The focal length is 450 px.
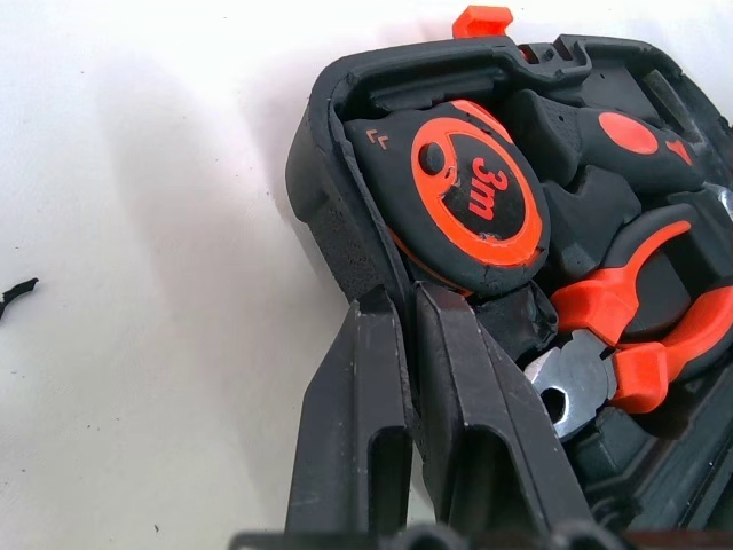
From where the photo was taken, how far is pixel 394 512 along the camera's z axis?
0.06 m

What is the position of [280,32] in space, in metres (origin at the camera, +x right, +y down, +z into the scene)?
(-0.028, -0.081, 0.149)

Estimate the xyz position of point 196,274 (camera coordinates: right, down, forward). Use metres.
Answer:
(-0.041, -0.001, 0.109)

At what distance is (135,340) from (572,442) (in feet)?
0.36

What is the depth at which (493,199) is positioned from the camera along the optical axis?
0.12 m

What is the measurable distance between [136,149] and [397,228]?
0.230 feet

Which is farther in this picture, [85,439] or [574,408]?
[574,408]

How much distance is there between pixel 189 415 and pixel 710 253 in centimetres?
17.4

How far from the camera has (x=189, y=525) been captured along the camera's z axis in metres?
0.09

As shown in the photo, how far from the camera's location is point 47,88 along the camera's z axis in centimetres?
11.1

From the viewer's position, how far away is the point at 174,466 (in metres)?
0.09

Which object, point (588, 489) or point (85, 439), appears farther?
point (588, 489)

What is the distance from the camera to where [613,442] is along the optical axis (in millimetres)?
116

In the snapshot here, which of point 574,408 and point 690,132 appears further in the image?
point 690,132

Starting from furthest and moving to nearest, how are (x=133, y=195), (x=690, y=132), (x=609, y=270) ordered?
1. (x=690, y=132)
2. (x=609, y=270)
3. (x=133, y=195)

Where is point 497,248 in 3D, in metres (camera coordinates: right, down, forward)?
(0.033, -0.007, 0.113)

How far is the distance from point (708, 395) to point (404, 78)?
0.13 metres

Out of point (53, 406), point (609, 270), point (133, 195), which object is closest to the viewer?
point (53, 406)

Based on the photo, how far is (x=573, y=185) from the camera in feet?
0.49

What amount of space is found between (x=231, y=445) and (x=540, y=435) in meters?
0.07

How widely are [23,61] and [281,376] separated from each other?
0.10m

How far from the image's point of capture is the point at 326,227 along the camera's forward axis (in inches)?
4.28

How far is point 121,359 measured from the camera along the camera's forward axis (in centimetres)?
9.8
